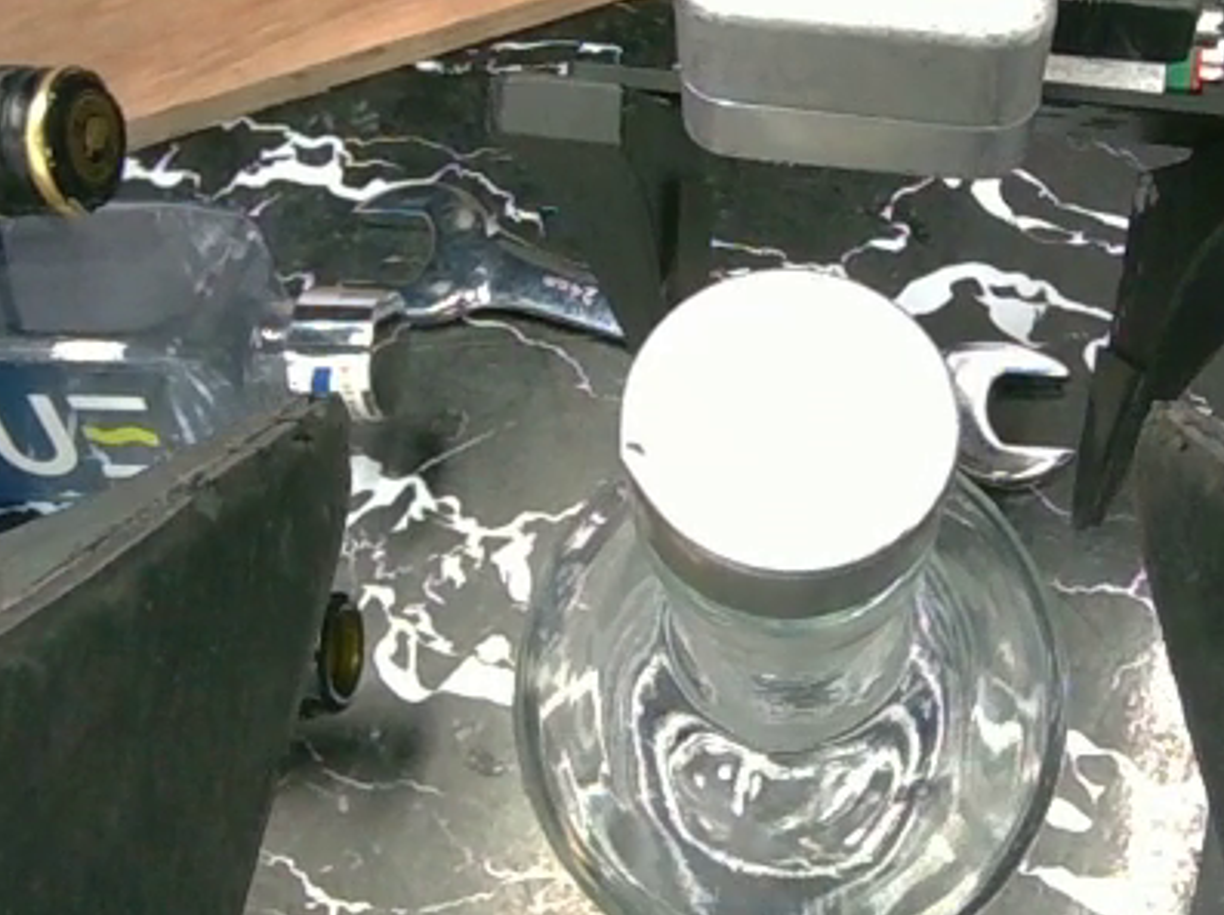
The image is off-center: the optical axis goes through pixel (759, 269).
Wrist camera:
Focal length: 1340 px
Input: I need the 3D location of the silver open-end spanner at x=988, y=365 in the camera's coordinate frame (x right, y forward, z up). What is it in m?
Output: (0.066, 0.385, -0.028)
